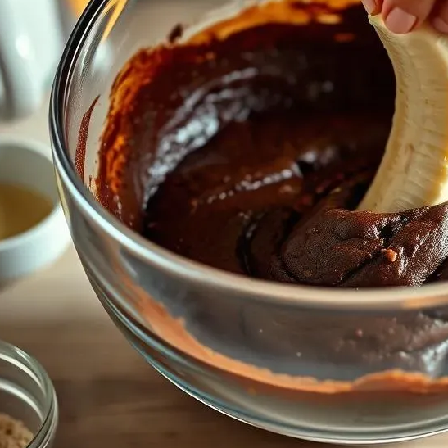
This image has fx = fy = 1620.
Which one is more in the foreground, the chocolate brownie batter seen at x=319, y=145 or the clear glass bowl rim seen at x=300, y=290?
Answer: The clear glass bowl rim.
